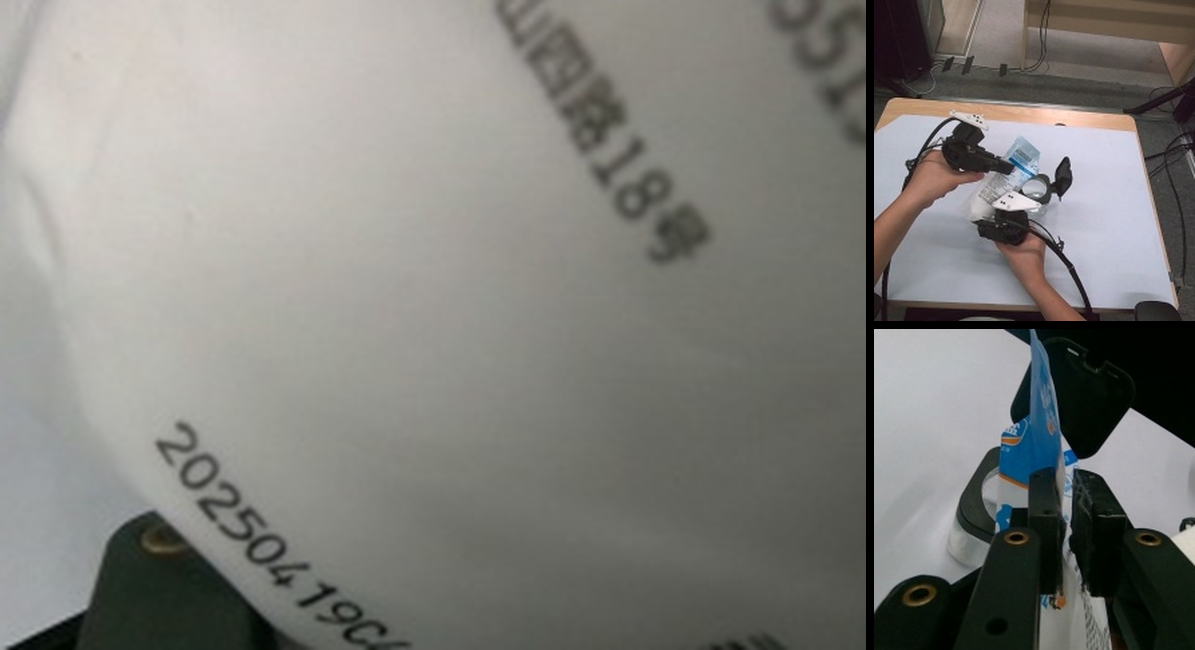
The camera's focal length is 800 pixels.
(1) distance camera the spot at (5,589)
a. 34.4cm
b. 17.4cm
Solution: b
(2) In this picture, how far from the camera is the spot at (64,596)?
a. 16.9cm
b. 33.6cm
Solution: a
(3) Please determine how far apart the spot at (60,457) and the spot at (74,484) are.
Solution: 1.1cm
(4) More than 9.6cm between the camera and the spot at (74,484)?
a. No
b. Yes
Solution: b
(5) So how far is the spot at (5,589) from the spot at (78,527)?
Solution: 1.8cm
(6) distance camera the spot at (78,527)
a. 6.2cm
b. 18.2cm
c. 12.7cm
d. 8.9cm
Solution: b
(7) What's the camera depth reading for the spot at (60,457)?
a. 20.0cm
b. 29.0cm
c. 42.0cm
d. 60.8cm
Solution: a
